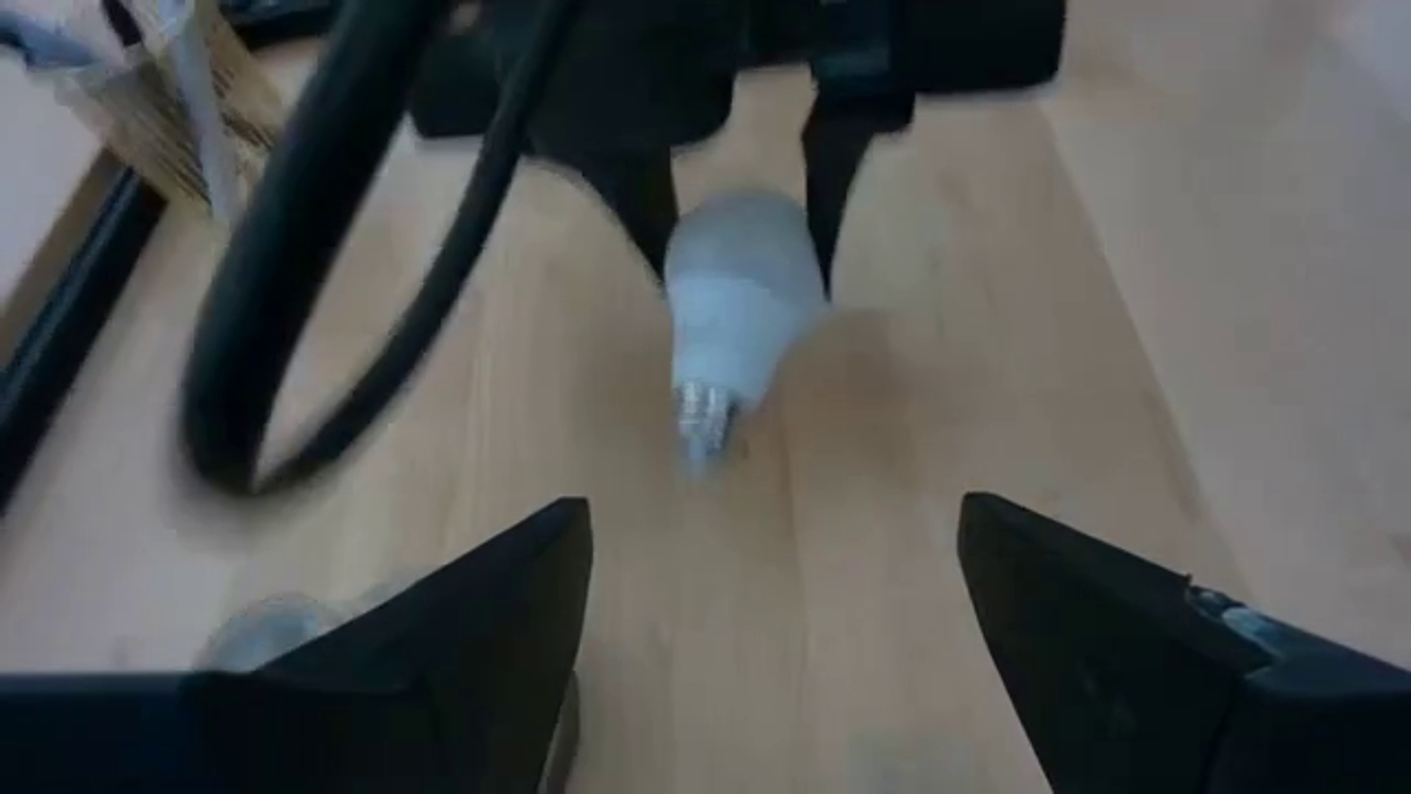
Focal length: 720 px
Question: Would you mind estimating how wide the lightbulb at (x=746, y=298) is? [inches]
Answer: ~1.9 inches

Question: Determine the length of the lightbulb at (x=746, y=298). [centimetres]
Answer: ~7.0 centimetres

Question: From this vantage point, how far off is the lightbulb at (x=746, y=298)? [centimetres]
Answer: ~22.6 centimetres

